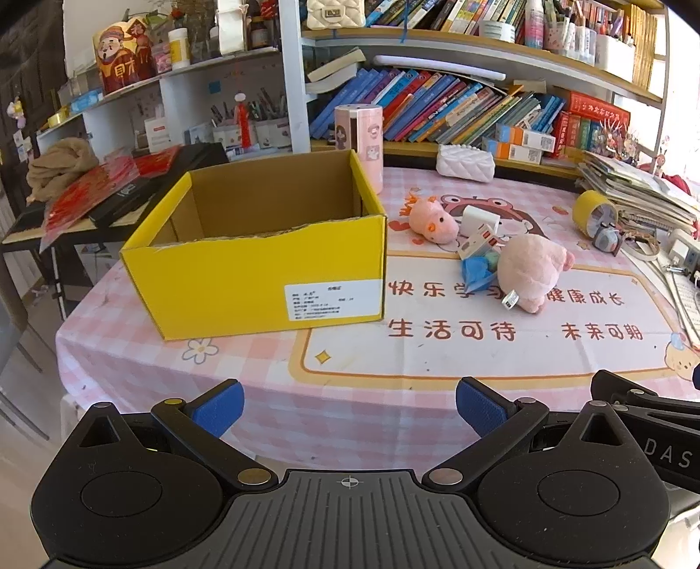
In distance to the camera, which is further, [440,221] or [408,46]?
[408,46]

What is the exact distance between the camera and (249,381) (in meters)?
0.279

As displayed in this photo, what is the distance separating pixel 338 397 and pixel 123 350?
0.832ft

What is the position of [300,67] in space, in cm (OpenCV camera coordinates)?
(-11.3, -51.0, 57.7)

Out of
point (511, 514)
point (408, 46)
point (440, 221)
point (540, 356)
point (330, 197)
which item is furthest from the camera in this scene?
point (408, 46)

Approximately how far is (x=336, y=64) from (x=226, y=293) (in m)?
0.637

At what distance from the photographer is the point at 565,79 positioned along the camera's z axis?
66.9 centimetres

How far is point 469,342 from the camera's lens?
30.7 cm

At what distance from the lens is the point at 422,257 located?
1.377 feet

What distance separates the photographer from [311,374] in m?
0.285

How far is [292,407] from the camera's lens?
11.10 inches

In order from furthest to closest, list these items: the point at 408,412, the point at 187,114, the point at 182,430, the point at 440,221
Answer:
the point at 187,114, the point at 440,221, the point at 408,412, the point at 182,430

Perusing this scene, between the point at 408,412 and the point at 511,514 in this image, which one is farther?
the point at 408,412

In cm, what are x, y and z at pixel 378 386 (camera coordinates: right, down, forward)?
(2.3, 7.5, 27.3)

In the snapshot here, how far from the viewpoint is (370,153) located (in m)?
0.516

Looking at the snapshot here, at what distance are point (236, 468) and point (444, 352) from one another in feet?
0.863

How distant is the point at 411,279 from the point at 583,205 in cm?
36.2

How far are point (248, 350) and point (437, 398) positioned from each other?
0.183 meters

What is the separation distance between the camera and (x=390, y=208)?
1.748ft

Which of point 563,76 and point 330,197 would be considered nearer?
point 330,197

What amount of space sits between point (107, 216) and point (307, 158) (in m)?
0.466

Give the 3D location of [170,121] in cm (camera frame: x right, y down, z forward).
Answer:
(-54.1, -52.8, 75.0)

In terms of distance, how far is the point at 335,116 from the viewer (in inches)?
19.46
